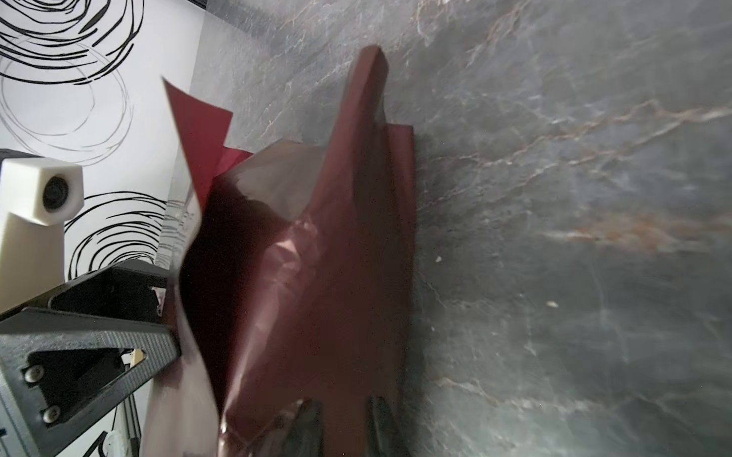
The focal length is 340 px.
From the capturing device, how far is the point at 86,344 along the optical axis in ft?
0.503

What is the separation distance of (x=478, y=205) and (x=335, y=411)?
9.1 cm

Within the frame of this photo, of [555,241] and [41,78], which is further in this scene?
[41,78]

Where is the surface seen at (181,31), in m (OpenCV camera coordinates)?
(-0.378, -0.374, 0.649)

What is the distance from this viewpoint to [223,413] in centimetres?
9.7

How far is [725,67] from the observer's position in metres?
0.095

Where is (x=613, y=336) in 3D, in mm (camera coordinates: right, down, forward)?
(72, 29, 104)

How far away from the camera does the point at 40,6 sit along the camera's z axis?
1.696 feet

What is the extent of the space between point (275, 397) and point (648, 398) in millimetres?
104

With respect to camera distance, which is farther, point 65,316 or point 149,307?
point 149,307

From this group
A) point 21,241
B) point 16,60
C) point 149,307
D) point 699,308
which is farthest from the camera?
point 16,60

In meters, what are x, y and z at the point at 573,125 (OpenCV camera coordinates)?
(0.071, -0.033, 0.120)

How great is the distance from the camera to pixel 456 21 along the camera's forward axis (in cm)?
16.4

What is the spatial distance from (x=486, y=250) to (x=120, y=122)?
28.73 inches

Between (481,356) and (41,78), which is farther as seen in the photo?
(41,78)

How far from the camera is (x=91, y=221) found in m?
0.601

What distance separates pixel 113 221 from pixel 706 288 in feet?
2.588

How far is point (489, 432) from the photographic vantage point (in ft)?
0.410

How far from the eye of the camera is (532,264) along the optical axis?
12.3 cm

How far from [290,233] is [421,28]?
142 mm

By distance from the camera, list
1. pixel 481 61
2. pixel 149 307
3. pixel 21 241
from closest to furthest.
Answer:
pixel 481 61, pixel 21 241, pixel 149 307

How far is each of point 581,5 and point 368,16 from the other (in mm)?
135

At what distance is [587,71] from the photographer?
0.391 ft
